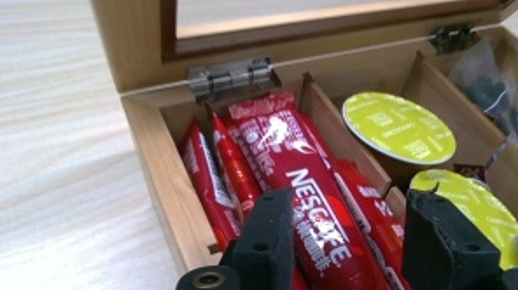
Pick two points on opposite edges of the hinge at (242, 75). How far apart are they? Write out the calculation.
Physical span ~ 3.6 cm
Edges: (191, 85), (270, 70)
Span in the image = sqrt((270 - 191)**2 + (85 - 70)**2) = 80 px
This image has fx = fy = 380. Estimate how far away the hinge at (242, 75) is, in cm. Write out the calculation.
Depth = focal length * physical span / span in the image = 380 * 3.6 / 80 = 17.1 cm
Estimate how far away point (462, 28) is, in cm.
21.7
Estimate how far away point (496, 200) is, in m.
0.17
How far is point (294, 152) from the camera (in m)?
0.14
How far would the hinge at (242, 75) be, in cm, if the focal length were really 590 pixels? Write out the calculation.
Depth = focal length * physical span / span in the image = 590 * 3.6 / 80 = 26.6 cm
